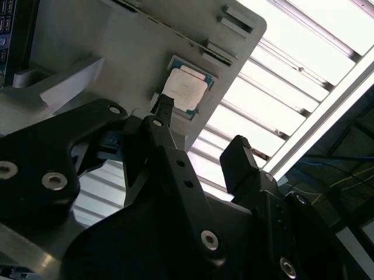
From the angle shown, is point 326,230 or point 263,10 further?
point 263,10

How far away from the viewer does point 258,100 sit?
28.5 centimetres

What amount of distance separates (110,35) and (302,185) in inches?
55.43

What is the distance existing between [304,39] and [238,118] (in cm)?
11.4

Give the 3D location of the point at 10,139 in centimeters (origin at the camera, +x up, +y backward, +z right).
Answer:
(0.0, -6.8, -5.2)

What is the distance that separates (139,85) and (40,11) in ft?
0.40

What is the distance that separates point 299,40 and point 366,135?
48.58 inches

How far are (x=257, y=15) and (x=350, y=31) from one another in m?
0.10

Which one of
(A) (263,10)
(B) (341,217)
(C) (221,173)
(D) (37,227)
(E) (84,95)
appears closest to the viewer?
(D) (37,227)

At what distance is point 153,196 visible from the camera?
3.20 inches

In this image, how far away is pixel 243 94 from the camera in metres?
0.28

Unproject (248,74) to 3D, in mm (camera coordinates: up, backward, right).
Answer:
(74, -270, 72)

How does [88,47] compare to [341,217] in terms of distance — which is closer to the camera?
[88,47]

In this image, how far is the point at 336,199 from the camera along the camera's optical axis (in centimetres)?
132.6

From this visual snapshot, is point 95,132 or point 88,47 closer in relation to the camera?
point 95,132

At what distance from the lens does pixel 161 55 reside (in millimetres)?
255

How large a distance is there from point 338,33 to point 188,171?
0.856 feet

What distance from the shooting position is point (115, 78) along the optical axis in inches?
10.59

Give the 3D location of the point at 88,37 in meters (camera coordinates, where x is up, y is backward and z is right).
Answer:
(0.109, -0.247, -0.106)

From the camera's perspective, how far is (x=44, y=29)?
244 mm

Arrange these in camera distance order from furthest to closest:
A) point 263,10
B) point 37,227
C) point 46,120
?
1. point 263,10
2. point 46,120
3. point 37,227

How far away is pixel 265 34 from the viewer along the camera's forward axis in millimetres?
248

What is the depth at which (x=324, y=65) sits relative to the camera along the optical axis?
0.26 m
